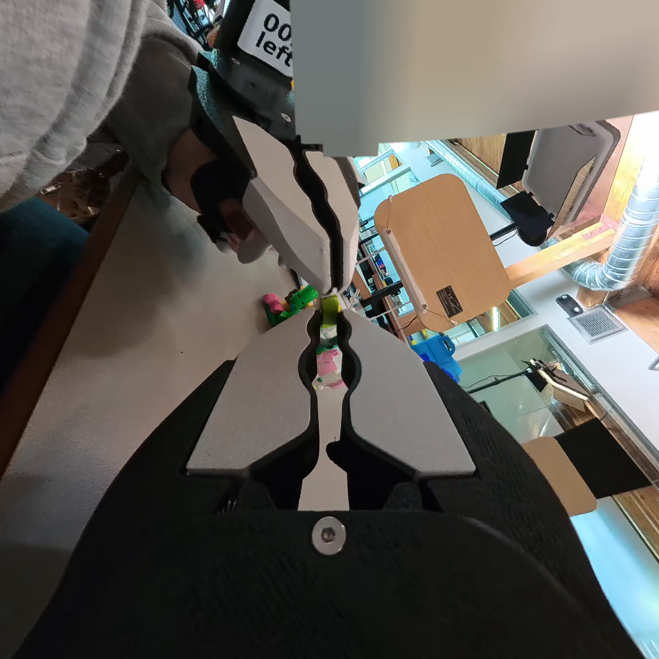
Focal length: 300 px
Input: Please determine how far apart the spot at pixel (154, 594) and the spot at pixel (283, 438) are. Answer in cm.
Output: ~3.3 cm
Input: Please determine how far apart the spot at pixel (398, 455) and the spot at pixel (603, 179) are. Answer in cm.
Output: ~385.7 cm
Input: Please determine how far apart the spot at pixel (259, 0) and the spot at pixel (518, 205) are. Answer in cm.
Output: ~103.2 cm
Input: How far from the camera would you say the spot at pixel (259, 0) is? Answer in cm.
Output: ~14.6 cm
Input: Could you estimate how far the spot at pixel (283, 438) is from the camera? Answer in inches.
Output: ~2.8 in
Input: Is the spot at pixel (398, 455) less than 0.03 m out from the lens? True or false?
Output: False
